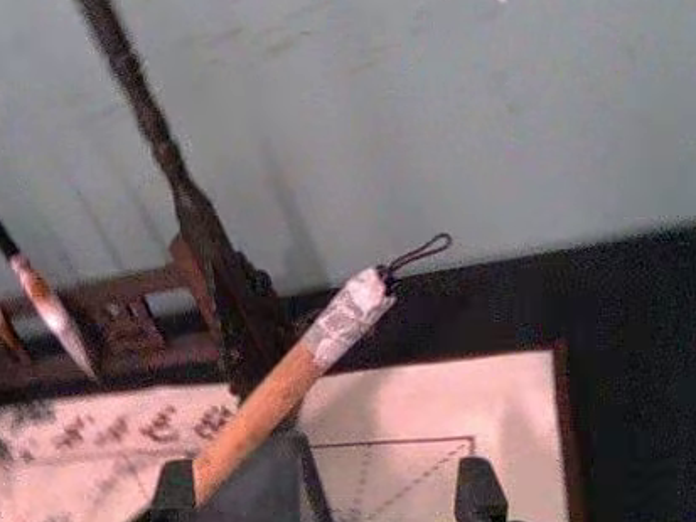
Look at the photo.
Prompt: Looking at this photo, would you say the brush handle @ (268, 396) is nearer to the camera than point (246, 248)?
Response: Yep.

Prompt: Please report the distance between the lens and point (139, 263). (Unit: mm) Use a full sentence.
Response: The camera's distance to point (139, 263) comes out to 494 mm.

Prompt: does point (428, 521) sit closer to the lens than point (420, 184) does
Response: Yep.

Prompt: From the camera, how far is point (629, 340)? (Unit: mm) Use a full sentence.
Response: Point (629, 340) lies at roughly 338 mm from the camera.

